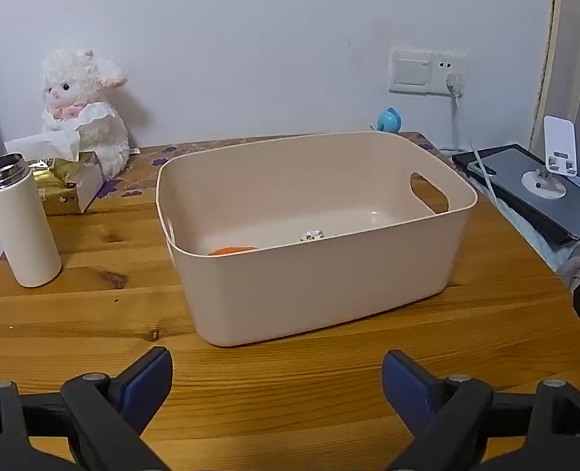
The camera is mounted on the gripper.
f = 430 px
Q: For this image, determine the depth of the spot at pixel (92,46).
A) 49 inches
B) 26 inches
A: B)
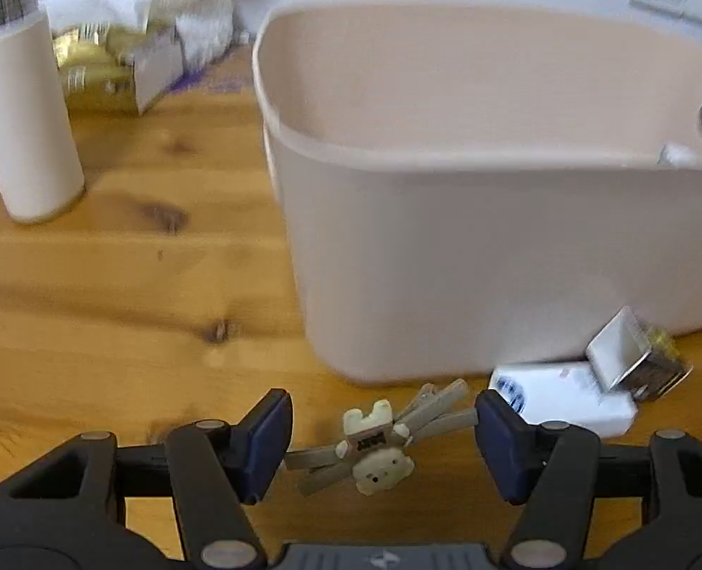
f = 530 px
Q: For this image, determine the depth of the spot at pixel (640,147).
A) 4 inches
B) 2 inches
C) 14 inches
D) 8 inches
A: C)
